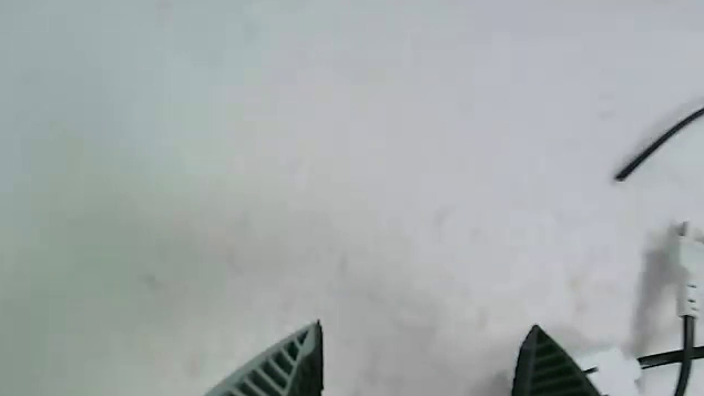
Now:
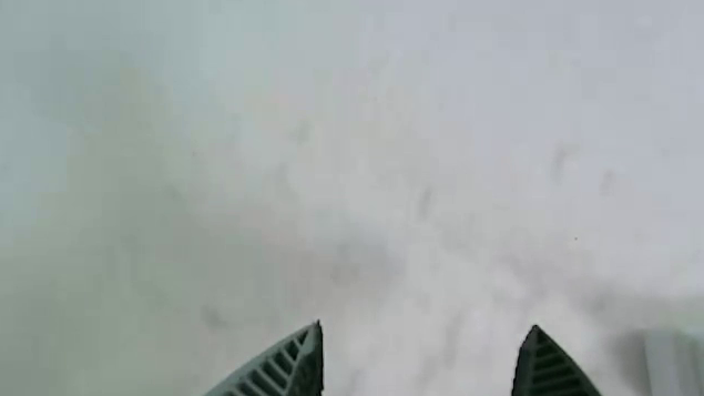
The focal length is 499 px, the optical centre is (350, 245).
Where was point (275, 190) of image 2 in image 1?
[219, 278]
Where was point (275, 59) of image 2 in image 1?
[208, 178]
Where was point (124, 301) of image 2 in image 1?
[114, 379]
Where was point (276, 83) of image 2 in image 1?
[211, 196]
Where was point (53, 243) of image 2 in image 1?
[55, 343]
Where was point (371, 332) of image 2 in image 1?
hidden
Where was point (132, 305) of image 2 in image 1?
[121, 382]
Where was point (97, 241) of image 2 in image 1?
[88, 336]
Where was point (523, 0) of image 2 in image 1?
[387, 110]
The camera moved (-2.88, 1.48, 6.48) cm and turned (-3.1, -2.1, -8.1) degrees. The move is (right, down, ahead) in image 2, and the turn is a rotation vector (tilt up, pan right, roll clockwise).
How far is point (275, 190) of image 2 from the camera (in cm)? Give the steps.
Same point in image 1: (219, 278)
Lens distortion: small
Corrected for the turn = (219, 278) rotated by (3.1, 2.1, 8.1) degrees = (237, 234)
Disparity in y = 234 - 190 = 44 px
Pixels from centre = 234 - 245 = -11 px
Depth = (focal length · move down - pixels from centre · move ahead) / disparity = (499 · 1.48 - (-11) · 6.48) / 44 = (738.52 - (-71.28)) / 44 = 809.8 / 44 = 18.4 cm
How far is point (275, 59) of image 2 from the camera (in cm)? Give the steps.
Same point in image 1: (208, 178)
Lens distortion: small
Corrected for the turn = (208, 178) rotated by (3.1, 2.1, 8.1) degrees = (239, 133)
Disparity in y = 133 - 59 = 74 px
Pixels from centre = 133 - 245 = -112 px
Depth = (focal length · move down - pixels from centre · move ahead) / disparity = (499 · 1.48 - (-112) · 6.48) / 74 = (738.52 - (-725.76)) / 74 = 1464.28 / 74 = 19.8 cm
